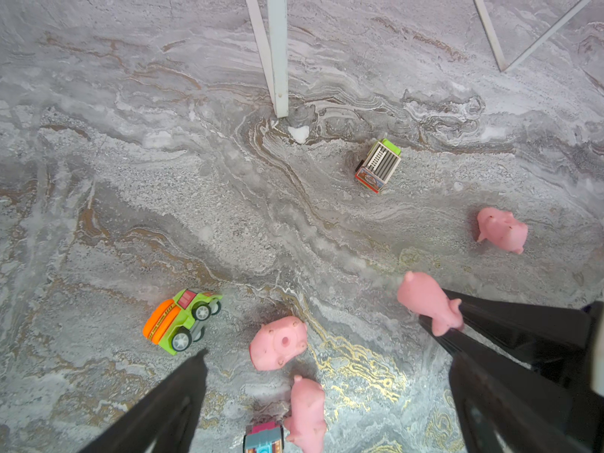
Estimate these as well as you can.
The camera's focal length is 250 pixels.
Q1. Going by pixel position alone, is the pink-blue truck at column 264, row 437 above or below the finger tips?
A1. below

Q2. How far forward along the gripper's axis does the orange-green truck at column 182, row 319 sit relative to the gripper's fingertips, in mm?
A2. 75

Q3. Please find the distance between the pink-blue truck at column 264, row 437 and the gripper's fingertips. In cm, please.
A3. 13.7

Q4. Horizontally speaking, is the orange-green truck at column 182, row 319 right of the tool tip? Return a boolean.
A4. false

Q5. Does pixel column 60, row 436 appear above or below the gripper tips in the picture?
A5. below

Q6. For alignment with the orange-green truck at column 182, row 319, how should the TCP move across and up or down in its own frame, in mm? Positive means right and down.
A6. -108, 57

